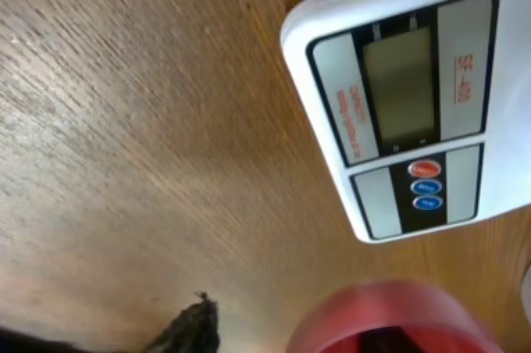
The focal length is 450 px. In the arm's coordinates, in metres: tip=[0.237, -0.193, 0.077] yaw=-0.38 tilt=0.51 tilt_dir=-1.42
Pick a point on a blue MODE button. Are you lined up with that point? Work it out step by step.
Blue MODE button: at (426, 203)
Where the gripper would land: (219, 66)
Offset right in the picture ~ 0.086 m
Offset up in the picture ~ -0.084 m
Picture right, in the arm's axes = (cos(yaw), sin(yaw)) = (cos(-0.38), sin(-0.38)) = (0.929, -0.371)
Picture up, in the arm's axes = (-sin(yaw), cos(yaw)) = (0.371, 0.929)
Move = offset right * picture right + offset up * picture up = 0.086 * (0.929, -0.371) + (-0.084) * (0.371, 0.929) = (0.049, -0.110) m
Goal = tip + move = (0.237, -0.193) + (0.049, -0.110) = (0.286, -0.303) m
Distance to move = sqrt(0.049**2 + (-0.110)**2) = 0.120 m
Lined up (within 0.02 m)? 0.120 >= 0.02, so no
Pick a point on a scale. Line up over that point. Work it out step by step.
Scale: at (476, 60)
Where the gripper would land: (219, 66)
Offset right in the picture ~ 0.079 m
Offset up in the picture ~ 0.006 m
Picture right, in the arm's axes = (cos(yaw), sin(yaw)) = (cos(-0.38), sin(-0.38)) = (0.929, -0.371)
Picture up, in the arm's axes = (-sin(yaw), cos(yaw)) = (0.371, 0.929)
Move = offset right * picture right + offset up * picture up = 0.079 * (0.929, -0.371) + 0.006 * (0.371, 0.929) = (0.076, -0.024) m
Goal = tip + move = (0.237, -0.193) + (0.076, -0.024) = (0.313, -0.217) m
Distance to move = sqrt(0.076**2 + (-0.024)**2) = 0.080 m
Lined up before the move (within 0.02 m)? 0.080 >= 0.02, so no
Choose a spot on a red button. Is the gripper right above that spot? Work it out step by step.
Red button: at (423, 168)
Where the gripper would land: (219, 66)
Offset right in the picture ~ 0.078 m
Offset up in the picture ~ -0.054 m
Picture right, in the arm's axes = (cos(yaw), sin(yaw)) = (cos(-0.38), sin(-0.38)) = (0.929, -0.371)
Picture up, in the arm's axes = (-sin(yaw), cos(yaw)) = (0.371, 0.929)
Move = offset right * picture right + offset up * picture up = 0.078 * (0.929, -0.371) + (-0.054) * (0.371, 0.929) = (0.052, -0.079) m
Goal = tip + move = (0.237, -0.193) + (0.052, -0.079) = (0.289, -0.272) m
Distance to move = sqrt(0.052**2 + (-0.079)**2) = 0.095 m
Lined up (within 0.02 m)? 0.095 >= 0.02, so no
